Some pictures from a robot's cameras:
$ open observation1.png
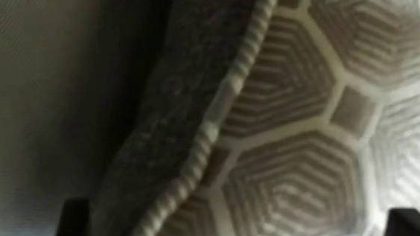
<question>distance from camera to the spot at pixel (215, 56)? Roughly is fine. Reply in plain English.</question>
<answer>0.17 meters from the camera.</answer>
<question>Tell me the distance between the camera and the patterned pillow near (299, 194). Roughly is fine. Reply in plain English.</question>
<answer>Approximately 0.16 meters.</answer>
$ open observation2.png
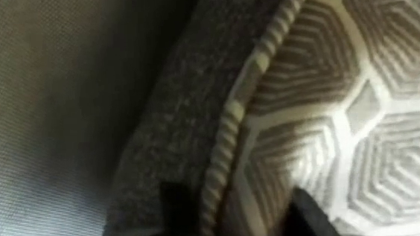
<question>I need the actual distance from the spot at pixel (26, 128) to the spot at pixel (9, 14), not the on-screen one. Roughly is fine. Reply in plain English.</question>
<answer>That's roughly 0.04 meters.</answer>
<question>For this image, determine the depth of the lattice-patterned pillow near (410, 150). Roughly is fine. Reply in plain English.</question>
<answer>The camera is 0.18 meters from the lattice-patterned pillow near (410, 150).</answer>
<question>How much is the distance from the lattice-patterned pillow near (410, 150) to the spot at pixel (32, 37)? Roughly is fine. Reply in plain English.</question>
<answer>About 0.13 meters, straight-line.</answer>
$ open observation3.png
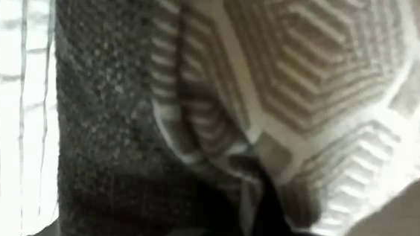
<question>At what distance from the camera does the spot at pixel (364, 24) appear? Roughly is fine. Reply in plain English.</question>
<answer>0.13 meters, roughly.</answer>
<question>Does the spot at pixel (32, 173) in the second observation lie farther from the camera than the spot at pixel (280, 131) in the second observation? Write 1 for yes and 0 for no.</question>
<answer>1</answer>
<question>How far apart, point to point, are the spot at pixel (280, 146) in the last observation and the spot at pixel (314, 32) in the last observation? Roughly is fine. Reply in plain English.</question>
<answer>The distance is about 0.03 meters.</answer>
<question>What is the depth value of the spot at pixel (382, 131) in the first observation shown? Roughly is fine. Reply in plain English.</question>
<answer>0.17 meters or so.</answer>
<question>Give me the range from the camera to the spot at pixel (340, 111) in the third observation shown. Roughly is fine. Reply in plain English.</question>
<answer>I'd say 0.13 meters.</answer>
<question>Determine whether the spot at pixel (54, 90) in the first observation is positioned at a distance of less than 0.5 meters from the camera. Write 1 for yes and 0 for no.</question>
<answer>1</answer>
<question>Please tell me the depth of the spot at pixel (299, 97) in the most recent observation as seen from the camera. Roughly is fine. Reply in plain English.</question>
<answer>Looks like 0.13 meters.</answer>
